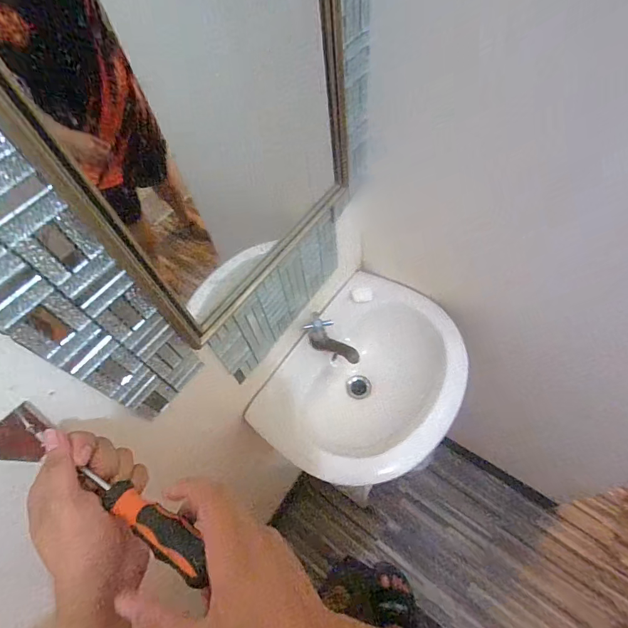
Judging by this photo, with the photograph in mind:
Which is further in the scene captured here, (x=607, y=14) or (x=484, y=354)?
(x=484, y=354)

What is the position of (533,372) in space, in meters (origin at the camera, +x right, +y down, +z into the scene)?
(0.337, 0.090, 0.606)

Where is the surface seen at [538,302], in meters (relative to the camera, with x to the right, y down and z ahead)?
(0.321, -0.017, 0.563)

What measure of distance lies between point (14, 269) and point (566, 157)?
56.9 cm

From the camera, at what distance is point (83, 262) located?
1.068 feet

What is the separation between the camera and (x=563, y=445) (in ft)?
1.95

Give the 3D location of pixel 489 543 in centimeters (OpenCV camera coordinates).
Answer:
(27.5, 35.8, 61.5)

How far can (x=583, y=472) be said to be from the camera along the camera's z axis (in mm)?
573

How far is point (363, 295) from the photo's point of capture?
0.86 meters

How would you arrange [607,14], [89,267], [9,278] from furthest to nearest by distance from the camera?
[607,14]
[89,267]
[9,278]

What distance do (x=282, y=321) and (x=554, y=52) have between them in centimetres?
52.4

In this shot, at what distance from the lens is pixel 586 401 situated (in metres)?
0.53

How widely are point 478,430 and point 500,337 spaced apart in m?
0.20

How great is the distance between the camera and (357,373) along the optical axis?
86.6cm

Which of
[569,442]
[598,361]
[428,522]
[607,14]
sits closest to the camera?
[607,14]

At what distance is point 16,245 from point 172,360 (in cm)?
23.3

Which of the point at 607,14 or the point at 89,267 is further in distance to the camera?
the point at 607,14

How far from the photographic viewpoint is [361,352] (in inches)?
33.44

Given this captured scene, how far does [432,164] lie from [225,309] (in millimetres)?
458

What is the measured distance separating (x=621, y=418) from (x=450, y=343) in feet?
0.98

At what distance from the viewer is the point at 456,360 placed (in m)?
0.74

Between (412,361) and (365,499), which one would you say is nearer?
(365,499)

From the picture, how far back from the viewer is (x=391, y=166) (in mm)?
762
